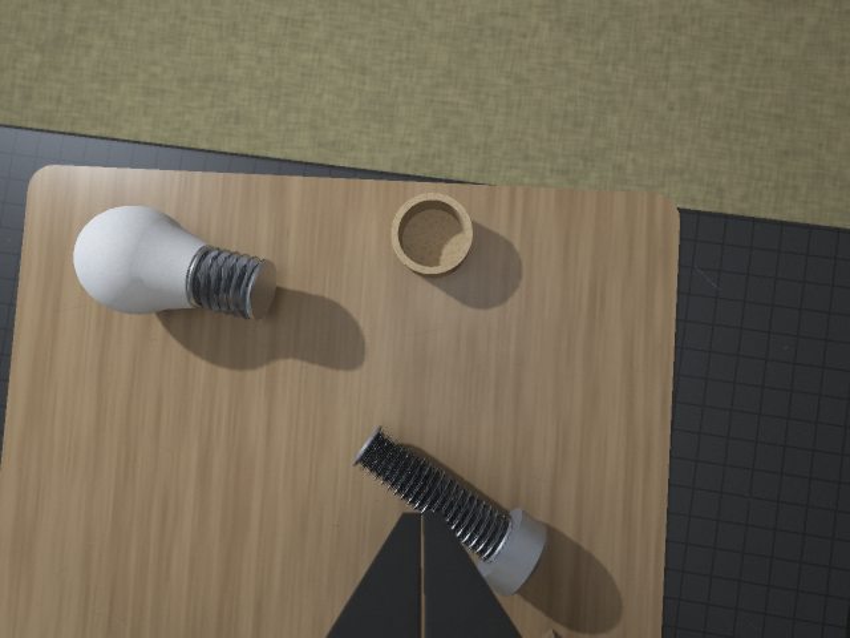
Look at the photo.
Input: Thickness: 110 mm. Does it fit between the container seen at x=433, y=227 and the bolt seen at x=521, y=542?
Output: no
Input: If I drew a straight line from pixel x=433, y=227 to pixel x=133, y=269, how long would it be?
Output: ~118 mm
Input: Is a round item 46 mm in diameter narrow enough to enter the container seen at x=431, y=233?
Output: no
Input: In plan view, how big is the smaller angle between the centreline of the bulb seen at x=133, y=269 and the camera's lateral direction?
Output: ~14 deg
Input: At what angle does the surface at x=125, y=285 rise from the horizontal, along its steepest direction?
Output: ~38 deg
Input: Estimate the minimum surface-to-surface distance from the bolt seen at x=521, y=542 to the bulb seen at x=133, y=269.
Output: ~64 mm
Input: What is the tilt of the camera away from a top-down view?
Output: ~4 deg
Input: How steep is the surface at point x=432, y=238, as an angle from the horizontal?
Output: ~0 deg
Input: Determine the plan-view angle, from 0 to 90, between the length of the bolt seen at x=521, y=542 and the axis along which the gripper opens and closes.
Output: ~36 deg
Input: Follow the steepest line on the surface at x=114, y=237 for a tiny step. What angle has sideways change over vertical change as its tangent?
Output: ~72 deg
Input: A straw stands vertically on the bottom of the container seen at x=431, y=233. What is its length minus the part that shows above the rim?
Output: ~14 mm
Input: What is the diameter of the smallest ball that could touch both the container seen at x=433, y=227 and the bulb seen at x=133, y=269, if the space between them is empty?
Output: ~49 mm
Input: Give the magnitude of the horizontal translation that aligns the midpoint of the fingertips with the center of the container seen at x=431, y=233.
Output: ~96 mm
